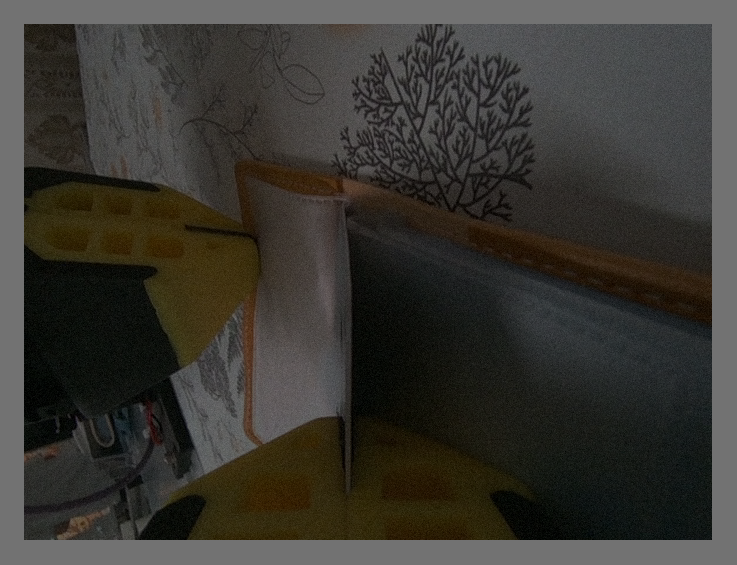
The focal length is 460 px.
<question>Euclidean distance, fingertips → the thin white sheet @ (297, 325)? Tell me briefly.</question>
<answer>I estimate 4.9 centimeters.</answer>
